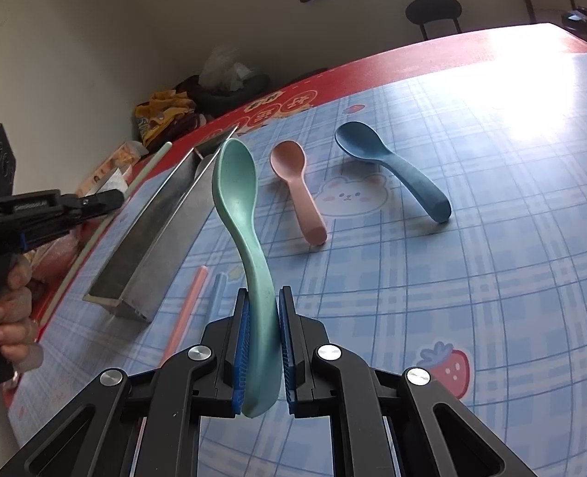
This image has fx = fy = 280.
am i right that the blue checked mat located at (499, 247) is further from camera than the blue chopstick located at (216, 294) Nope.
In terms of distance from the camera, by what margin does the blue spoon located at (392, 169) exceed the green spoon located at (242, 219)? (Unit: millimetres) Leave out the unit. 47
The pink chopstick located at (187, 311) is how far from the camera? (Unit: millimetres) Leave out the unit. 207
Of pixel (475, 223) and the tray located at (162, 243), which one is farther from the camera? tray located at (162, 243)
Can you tell how far the pink spoon located at (298, 191) is from the camera? (Unit: millimetres) Leave out the unit. 220
The blue chopstick located at (216, 294) to the tray located at (162, 243), how far? (Unit: millimetres) Leave out the unit. 83
